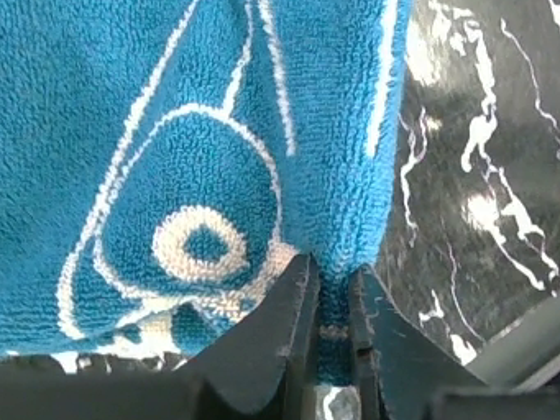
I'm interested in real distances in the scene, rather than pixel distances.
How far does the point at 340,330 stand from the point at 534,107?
0.508 ft

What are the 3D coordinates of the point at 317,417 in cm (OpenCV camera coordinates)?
(1.4, 7.5, 23.2)

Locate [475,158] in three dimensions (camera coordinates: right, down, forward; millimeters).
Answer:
(73, -19, 234)

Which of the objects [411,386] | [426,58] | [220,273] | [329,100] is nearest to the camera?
[411,386]

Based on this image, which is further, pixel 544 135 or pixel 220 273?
pixel 544 135

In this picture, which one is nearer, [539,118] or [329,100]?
[329,100]

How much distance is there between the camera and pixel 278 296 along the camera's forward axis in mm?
118

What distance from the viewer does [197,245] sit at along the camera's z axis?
0.515ft

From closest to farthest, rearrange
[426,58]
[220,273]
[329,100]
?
[329,100] → [220,273] → [426,58]

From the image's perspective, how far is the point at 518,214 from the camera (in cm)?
24.4

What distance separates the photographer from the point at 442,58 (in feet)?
0.73

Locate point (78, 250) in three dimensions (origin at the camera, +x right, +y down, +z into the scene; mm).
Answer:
(-50, 10, 164)

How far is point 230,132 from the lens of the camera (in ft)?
0.52

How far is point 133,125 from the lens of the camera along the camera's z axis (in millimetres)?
169

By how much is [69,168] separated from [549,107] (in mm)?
177

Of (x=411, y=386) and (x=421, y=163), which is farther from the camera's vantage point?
(x=421, y=163)

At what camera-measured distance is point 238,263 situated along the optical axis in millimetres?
154

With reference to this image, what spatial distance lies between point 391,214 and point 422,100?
0.138 ft

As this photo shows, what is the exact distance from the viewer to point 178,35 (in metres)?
0.17

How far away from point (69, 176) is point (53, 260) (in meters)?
0.02

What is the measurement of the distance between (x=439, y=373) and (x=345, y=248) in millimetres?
50

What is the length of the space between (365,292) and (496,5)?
15.3 cm

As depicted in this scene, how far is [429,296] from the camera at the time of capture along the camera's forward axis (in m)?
0.24
